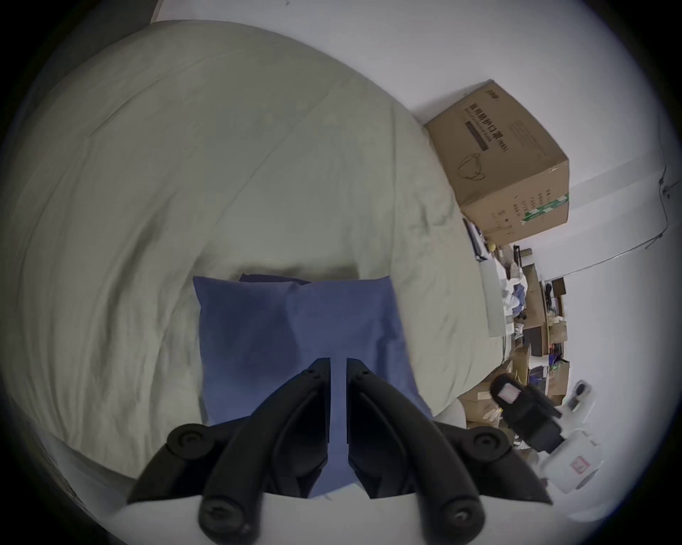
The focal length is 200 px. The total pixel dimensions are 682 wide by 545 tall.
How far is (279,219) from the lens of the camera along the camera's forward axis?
209 mm

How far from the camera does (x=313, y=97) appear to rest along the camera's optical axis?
0.317 m

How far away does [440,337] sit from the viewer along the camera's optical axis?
0.341m

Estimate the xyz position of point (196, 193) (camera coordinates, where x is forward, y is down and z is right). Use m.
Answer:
(0.159, -0.080, -0.145)

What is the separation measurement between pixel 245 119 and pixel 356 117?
11.34 inches

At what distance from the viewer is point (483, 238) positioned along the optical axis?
0.801 m

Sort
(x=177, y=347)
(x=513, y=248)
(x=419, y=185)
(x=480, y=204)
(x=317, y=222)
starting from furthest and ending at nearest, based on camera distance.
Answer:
1. (x=513, y=248)
2. (x=480, y=204)
3. (x=419, y=185)
4. (x=317, y=222)
5. (x=177, y=347)

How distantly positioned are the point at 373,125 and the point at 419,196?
0.731 feet

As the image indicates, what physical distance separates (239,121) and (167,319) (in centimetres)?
26.1

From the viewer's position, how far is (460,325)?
407mm

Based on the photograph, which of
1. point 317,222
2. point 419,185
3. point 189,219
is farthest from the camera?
point 419,185

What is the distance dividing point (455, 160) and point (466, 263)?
49.8 cm

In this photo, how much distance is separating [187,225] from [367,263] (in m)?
0.217

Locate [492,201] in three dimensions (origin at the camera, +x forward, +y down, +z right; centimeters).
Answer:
(58.7, -27.0, 56.4)

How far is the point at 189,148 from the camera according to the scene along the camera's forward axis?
15.8 centimetres

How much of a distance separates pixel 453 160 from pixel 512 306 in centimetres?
63.5

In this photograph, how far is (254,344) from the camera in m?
0.149

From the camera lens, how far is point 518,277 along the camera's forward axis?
805 millimetres

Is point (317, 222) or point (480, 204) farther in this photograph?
point (480, 204)

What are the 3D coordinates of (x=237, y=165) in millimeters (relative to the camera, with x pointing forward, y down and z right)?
(192, -124, -120)

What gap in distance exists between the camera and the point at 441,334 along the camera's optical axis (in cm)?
34.3

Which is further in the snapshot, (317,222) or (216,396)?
(317,222)

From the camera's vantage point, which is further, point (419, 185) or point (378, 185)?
point (419, 185)
